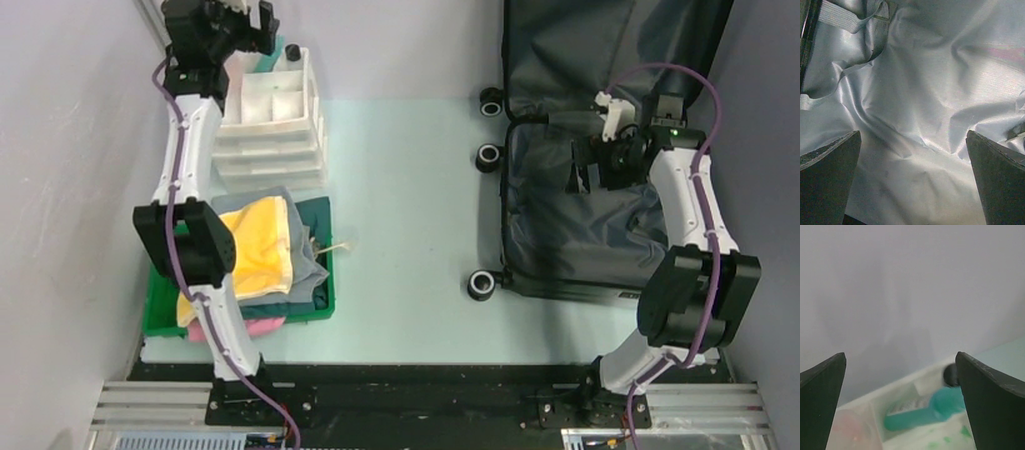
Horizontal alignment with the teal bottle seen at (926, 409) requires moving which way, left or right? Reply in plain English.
Right!

